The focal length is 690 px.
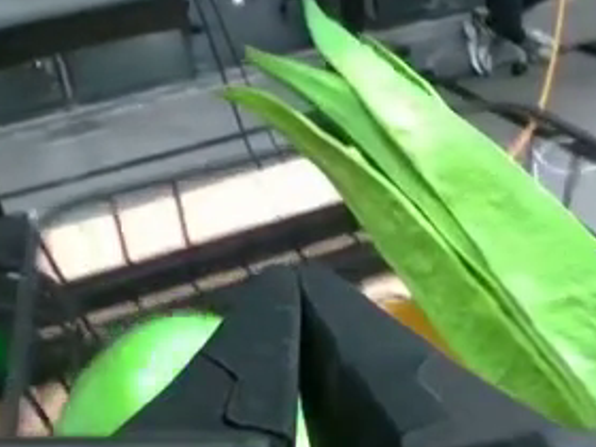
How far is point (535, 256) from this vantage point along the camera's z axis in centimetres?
21.4

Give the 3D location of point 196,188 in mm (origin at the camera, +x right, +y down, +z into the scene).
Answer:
(-82, -29, 552)

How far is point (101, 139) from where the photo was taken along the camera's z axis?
2.98 metres

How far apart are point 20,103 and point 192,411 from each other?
3.55 m

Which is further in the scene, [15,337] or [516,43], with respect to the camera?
[516,43]

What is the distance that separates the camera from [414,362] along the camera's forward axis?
74mm

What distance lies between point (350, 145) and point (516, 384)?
4.01 inches

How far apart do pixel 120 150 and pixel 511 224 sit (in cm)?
275.4

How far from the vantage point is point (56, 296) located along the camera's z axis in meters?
0.41

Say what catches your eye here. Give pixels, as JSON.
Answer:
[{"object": "green apple", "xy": [139, 375]}]

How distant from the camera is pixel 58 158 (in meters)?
2.84

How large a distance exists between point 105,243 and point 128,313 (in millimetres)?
91

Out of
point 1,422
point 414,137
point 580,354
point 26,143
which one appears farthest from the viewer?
point 26,143

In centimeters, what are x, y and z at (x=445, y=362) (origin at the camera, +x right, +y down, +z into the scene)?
(1.5, 1.4, 7.4)

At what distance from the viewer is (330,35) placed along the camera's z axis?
29.6cm

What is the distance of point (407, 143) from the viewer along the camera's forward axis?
0.24 m

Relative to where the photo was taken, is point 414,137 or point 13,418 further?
point 13,418

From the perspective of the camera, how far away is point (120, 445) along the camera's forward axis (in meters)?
0.04
